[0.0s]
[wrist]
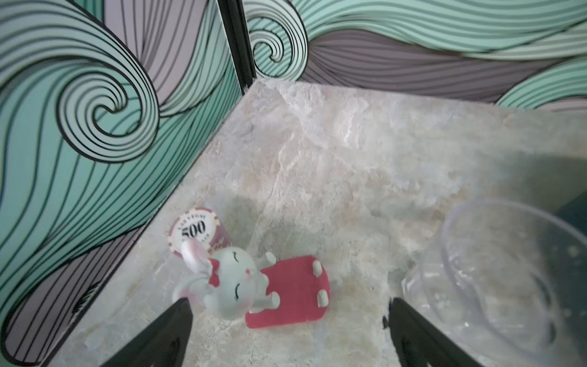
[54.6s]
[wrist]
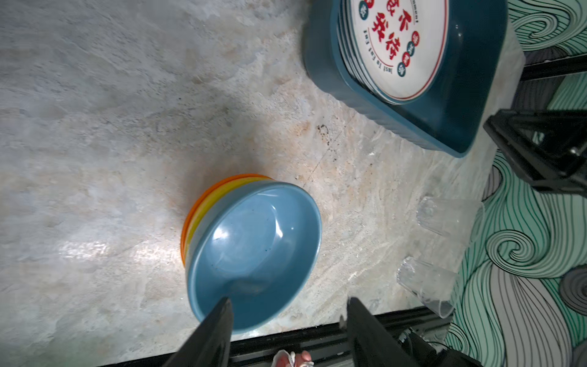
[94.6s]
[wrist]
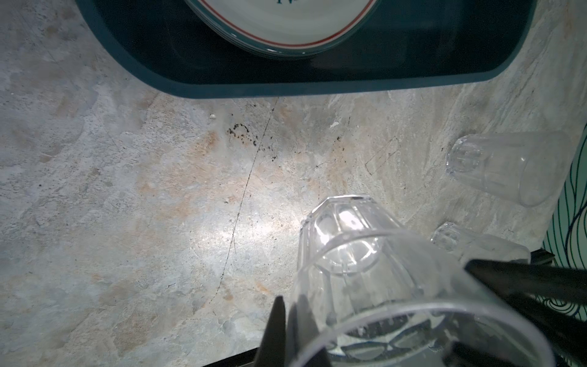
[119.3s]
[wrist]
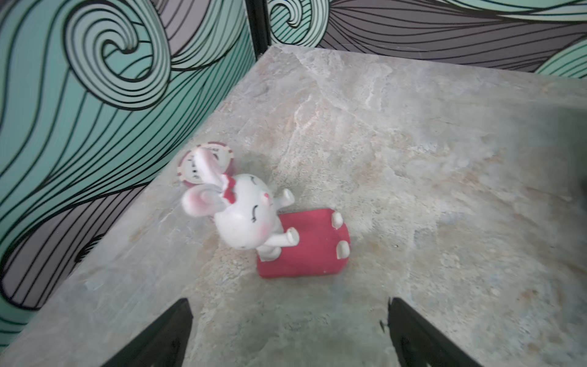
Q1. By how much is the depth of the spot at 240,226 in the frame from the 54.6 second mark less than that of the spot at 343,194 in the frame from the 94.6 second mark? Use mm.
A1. 87

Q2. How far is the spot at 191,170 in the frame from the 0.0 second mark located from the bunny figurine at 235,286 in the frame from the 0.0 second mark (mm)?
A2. 212

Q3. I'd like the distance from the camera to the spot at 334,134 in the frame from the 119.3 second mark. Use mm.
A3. 251

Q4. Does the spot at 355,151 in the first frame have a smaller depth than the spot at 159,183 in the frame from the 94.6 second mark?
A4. No.

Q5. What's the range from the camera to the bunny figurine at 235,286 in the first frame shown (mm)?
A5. 126

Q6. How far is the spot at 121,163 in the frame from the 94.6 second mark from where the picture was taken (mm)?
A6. 189

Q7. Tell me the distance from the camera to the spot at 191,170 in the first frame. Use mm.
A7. 292

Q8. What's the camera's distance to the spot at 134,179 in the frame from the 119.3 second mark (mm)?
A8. 269

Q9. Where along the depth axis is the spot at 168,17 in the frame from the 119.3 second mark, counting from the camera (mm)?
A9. 258

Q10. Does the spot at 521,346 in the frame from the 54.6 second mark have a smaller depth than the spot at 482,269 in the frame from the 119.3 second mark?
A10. No.

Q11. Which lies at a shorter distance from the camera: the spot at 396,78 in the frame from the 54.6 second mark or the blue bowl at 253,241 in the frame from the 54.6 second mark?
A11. blue bowl at 253,241 in the frame from the 54.6 second mark

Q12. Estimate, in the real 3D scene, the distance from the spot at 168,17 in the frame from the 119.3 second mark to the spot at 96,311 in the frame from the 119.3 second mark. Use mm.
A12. 307

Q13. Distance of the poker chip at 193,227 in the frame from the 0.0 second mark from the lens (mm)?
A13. 164

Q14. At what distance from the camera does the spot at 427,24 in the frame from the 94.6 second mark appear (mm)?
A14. 234

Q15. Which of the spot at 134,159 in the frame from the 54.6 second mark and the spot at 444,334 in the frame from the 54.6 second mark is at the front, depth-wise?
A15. spot at 134,159 in the frame from the 54.6 second mark

